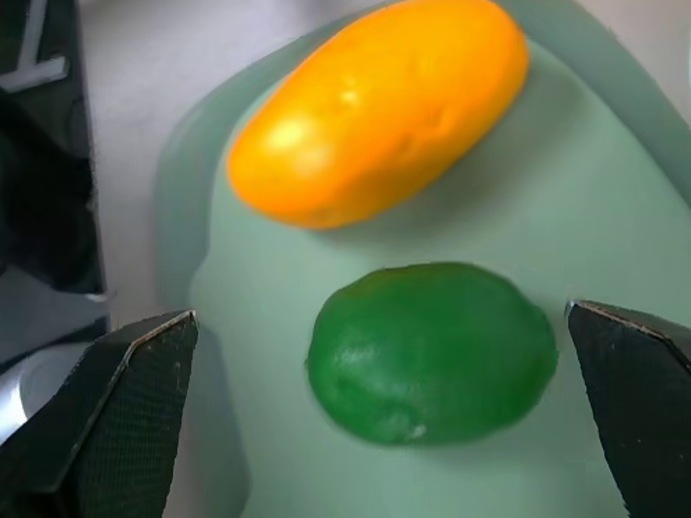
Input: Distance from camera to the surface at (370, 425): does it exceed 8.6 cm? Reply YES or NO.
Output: YES
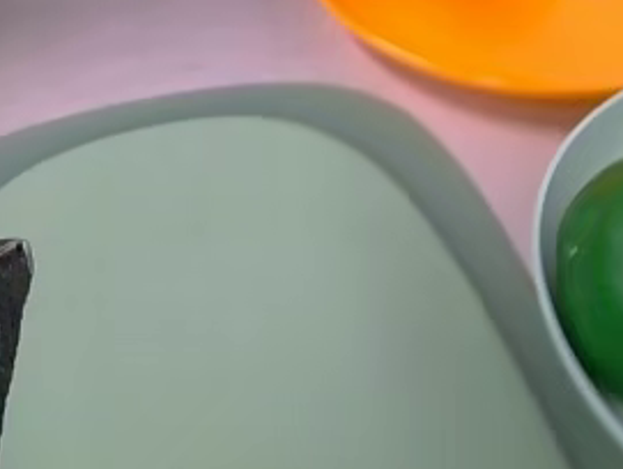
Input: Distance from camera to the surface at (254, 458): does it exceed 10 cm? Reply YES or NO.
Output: YES
